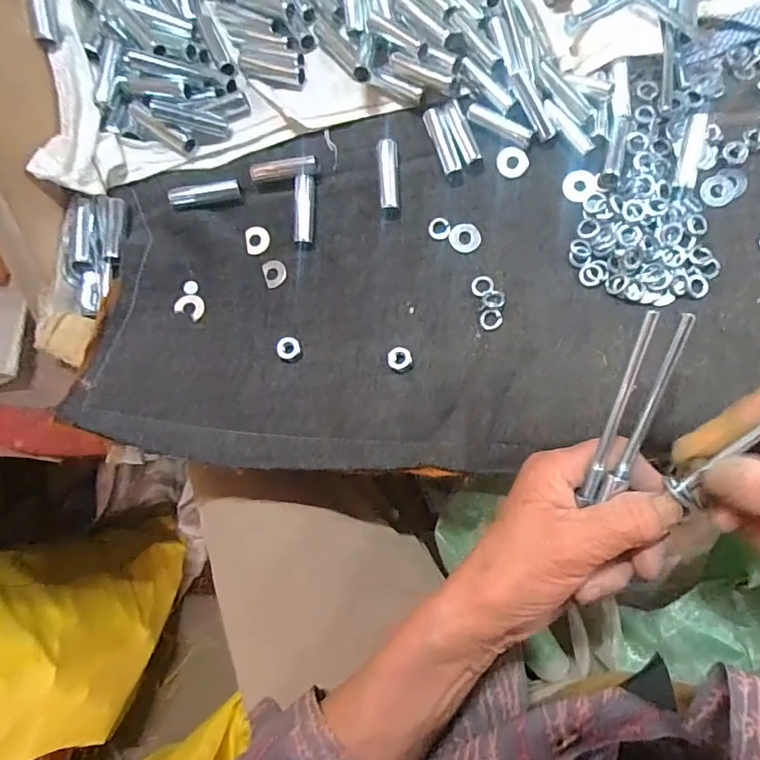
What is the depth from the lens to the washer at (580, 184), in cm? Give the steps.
Edge pixels: (561, 188), (599, 188)
Actual span across the line of sight ≈ 2.3 cm
Span in the image = 599 − 561 = 38 px
Focal length ≈ 500 px
Distance = focal length × actual span / span in the image = 500 × 2.3 / 38 = 30.3 cm
